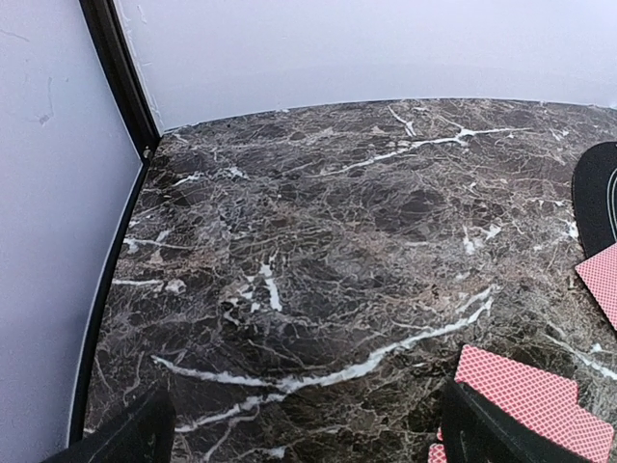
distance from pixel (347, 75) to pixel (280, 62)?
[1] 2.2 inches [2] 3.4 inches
[2] 3.4 inches
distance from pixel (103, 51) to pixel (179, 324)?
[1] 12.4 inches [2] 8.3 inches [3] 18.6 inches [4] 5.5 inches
[1] 12.4 inches
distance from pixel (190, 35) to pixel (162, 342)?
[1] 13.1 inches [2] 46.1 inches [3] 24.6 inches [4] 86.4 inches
[1] 13.1 inches
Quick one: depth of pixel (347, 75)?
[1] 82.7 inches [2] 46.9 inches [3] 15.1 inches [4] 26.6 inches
[3] 15.1 inches
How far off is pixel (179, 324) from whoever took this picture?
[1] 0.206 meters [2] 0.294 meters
[1] 0.206 meters
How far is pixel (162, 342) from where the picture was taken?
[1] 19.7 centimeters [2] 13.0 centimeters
[1] 19.7 centimeters
